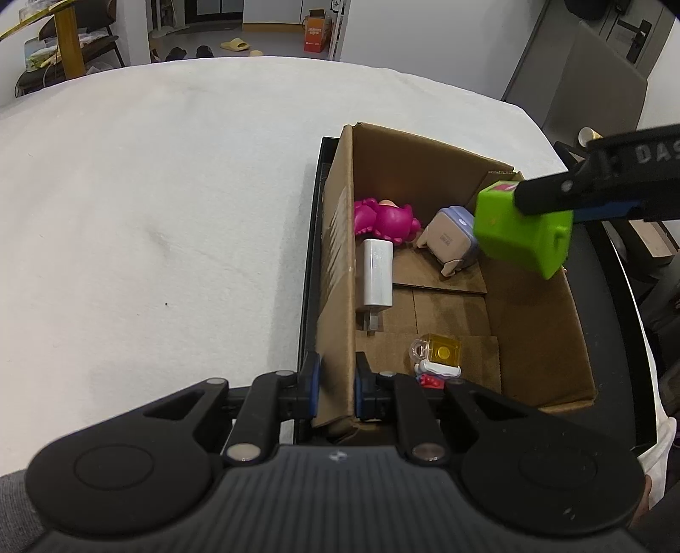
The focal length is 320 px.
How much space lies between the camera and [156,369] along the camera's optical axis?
0.20 meters

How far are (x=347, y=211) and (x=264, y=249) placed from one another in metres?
0.12

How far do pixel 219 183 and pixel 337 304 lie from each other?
0.23 metres

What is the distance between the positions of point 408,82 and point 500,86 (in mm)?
1274

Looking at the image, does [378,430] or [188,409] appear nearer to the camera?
[188,409]

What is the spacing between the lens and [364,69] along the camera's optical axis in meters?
0.55

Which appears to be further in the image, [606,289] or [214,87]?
[214,87]

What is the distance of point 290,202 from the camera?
0.995 feet

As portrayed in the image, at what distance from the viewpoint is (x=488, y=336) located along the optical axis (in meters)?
0.24

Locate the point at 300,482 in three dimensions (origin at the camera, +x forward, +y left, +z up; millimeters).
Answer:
(49, 6, -36)

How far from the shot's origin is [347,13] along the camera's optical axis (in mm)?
1092

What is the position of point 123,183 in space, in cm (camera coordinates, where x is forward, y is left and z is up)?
(29.1, 24.4, 11.7)

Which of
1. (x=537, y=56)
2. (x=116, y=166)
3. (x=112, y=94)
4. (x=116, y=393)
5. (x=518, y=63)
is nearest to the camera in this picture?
(x=116, y=393)

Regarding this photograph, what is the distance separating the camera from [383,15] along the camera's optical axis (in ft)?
3.49

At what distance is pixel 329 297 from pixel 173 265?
0.508 feet

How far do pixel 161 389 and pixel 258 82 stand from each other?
500 millimetres

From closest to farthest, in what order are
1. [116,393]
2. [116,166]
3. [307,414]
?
[307,414]
[116,393]
[116,166]

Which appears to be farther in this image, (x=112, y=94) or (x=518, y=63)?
(x=518, y=63)

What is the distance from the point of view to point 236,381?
206 millimetres

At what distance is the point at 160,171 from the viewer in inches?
12.10

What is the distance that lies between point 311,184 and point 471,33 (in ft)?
4.99

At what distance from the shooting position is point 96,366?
7.43 inches

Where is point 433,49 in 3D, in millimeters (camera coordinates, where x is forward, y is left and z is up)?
(1196, -483, 1168)
